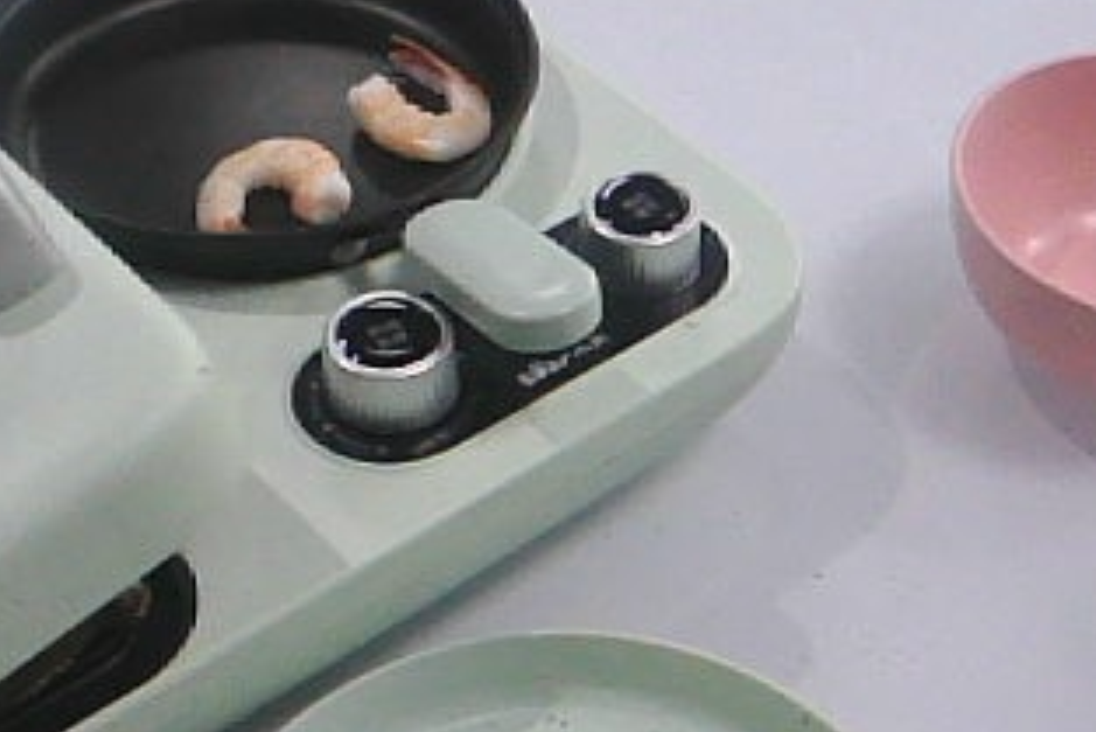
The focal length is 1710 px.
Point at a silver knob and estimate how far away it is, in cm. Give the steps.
Position in the image: (390, 344)
Endpoints: (323, 362), (456, 362)
Size in the image = 456 − 323 = 133 px
Real size ≈ 3.2 cm
Depth = focal length × real size / size in the image = 1710 × 3.2 / 133 = 41.1 cm
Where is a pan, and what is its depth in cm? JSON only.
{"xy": [173, 33], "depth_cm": 55.2}
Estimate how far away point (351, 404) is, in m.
0.43
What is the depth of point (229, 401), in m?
0.36
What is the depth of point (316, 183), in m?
0.49
